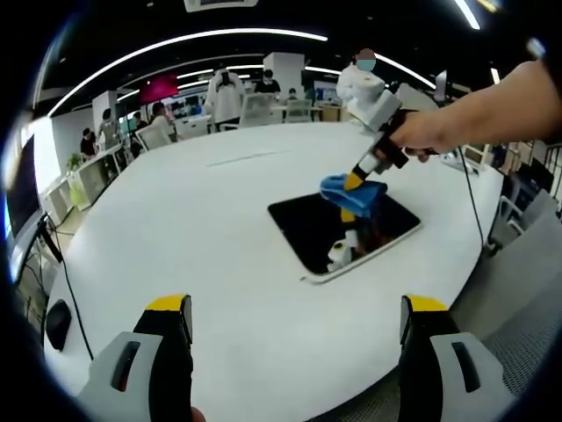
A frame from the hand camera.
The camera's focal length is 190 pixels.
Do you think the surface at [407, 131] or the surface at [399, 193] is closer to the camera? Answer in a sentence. Between the surface at [407, 131] and the surface at [399, 193], the one more in the foreground is the surface at [407, 131].
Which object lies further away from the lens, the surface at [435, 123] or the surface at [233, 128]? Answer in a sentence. When the surface at [435, 123] and the surface at [233, 128] are compared by camera distance, the farther is the surface at [233, 128].
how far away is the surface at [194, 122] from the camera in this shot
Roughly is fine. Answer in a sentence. By my estimate, the surface at [194, 122] is 88 inches from the camera.
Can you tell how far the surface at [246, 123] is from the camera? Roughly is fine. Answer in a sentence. By my estimate, the surface at [246, 123] is 76 inches from the camera.
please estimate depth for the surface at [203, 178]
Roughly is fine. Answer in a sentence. Seen from the camera, the surface at [203, 178] lies at a depth of 17 inches.
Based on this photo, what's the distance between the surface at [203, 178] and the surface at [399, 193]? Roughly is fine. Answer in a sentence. As the crow flies, the surface at [203, 178] to the surface at [399, 193] is 19 inches.
